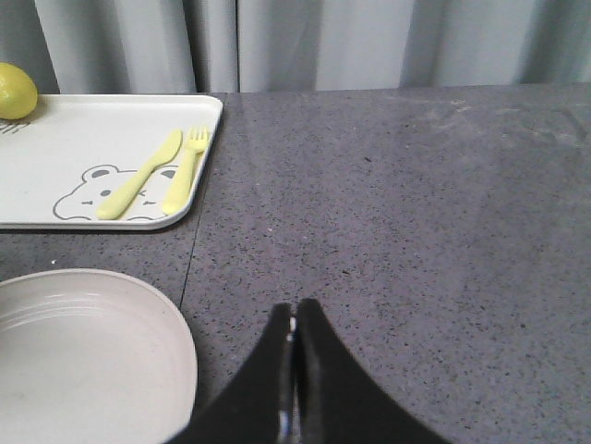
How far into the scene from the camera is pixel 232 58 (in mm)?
618

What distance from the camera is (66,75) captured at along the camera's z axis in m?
0.625

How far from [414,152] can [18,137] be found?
0.452 m

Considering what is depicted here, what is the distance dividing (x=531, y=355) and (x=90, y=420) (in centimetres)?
27.1

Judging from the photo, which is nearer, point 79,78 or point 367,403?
point 367,403

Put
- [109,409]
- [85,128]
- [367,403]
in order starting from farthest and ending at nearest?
[85,128] > [109,409] > [367,403]

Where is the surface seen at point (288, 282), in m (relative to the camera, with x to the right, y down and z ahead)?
(-0.003, 0.054, 0.347)

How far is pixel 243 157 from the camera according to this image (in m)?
0.496

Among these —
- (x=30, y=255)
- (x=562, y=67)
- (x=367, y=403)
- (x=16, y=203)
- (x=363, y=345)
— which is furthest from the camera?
(x=562, y=67)

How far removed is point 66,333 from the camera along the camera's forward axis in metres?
0.309

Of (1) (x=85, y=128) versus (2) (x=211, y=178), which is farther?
(1) (x=85, y=128)

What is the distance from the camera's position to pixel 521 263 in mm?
361

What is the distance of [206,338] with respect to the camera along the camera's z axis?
309mm

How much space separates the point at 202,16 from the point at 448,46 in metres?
0.341

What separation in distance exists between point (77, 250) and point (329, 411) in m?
0.363

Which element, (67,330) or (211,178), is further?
(211,178)

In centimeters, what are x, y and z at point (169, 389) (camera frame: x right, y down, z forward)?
(-7.3, 10.5, 27.1)

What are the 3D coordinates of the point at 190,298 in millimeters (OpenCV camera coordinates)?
(-75, 64, 337)

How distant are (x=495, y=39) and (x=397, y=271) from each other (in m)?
0.438

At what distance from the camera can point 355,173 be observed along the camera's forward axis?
469mm

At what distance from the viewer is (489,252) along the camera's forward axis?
1.219 feet

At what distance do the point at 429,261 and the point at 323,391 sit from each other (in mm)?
308

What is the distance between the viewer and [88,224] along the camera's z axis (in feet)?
1.264
